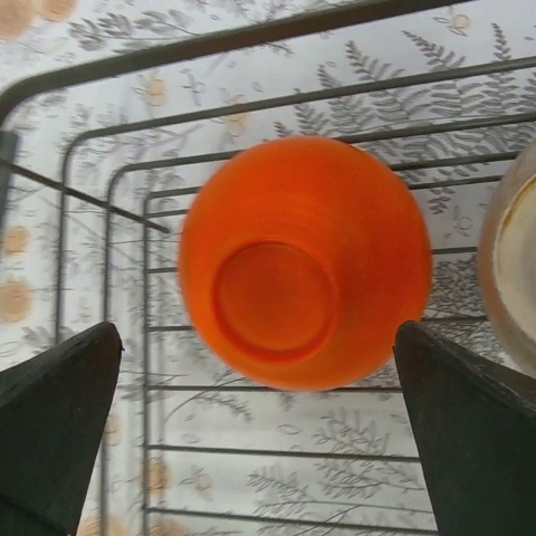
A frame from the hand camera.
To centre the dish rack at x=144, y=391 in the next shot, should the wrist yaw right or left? left
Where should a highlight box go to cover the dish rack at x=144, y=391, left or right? left
